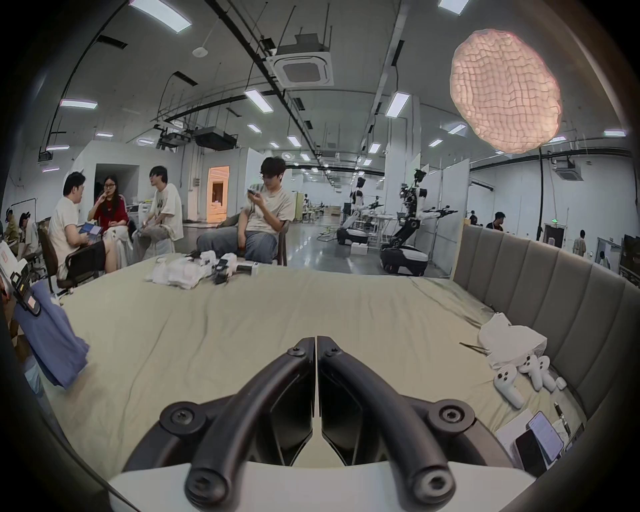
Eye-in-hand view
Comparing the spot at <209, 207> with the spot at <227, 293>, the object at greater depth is the spot at <209, 207>.
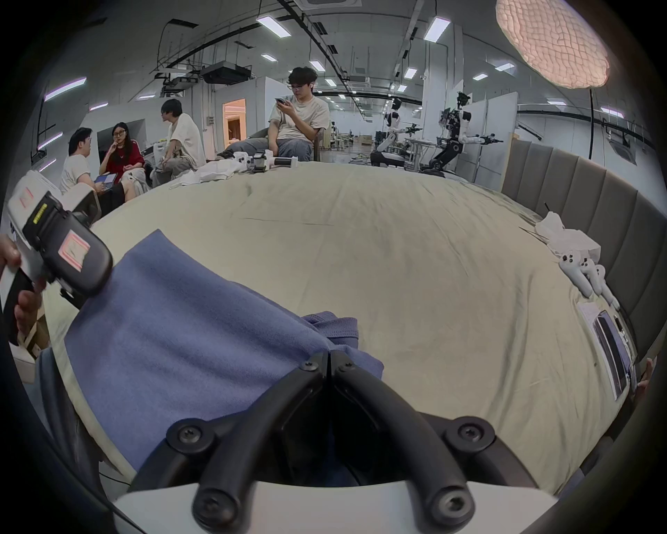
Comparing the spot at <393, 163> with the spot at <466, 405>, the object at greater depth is the spot at <393, 163>.
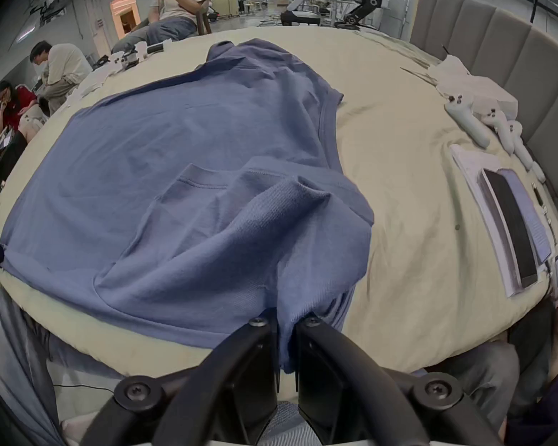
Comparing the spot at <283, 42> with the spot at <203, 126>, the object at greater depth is the spot at <283, 42>.
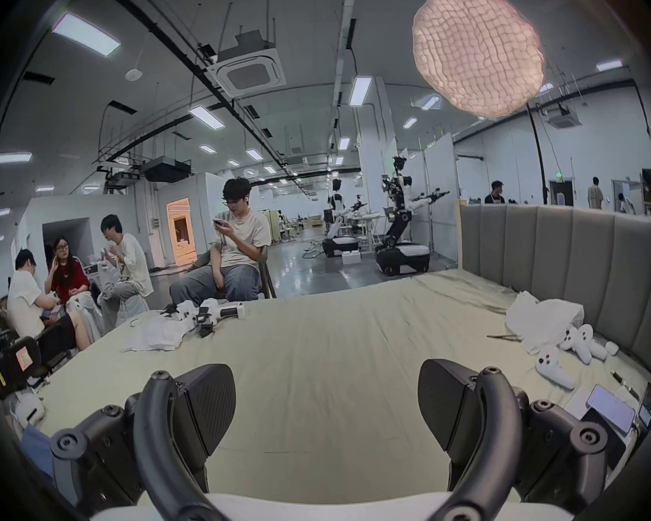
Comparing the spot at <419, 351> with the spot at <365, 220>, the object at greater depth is the spot at <365, 220>.
